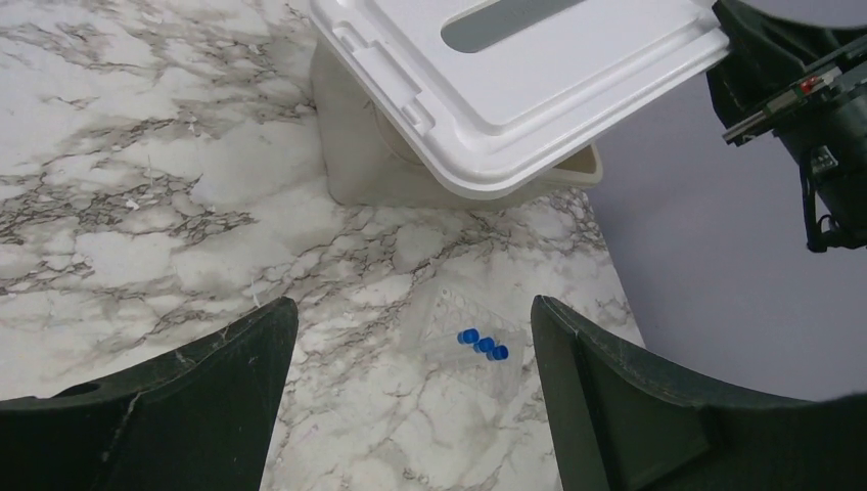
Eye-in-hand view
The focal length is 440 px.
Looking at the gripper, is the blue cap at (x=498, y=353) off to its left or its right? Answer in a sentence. In the photo, the blue cap at (x=498, y=353) is found to the right of the gripper.
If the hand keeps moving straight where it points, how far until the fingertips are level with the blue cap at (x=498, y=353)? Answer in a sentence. For the fingertips to be even with the blue cap at (x=498, y=353), the arm must advance 3.9 inches.
